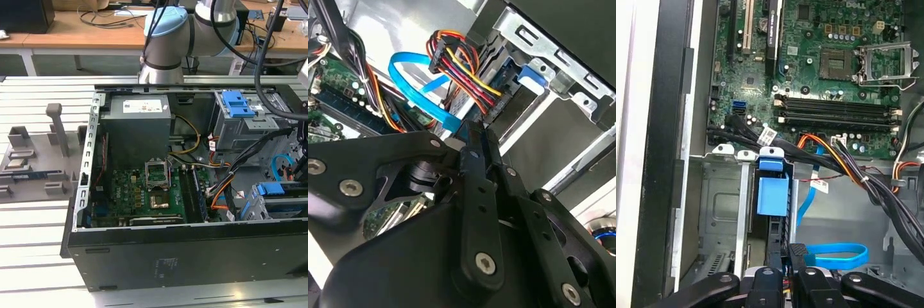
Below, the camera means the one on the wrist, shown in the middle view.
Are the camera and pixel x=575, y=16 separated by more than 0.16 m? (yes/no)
no
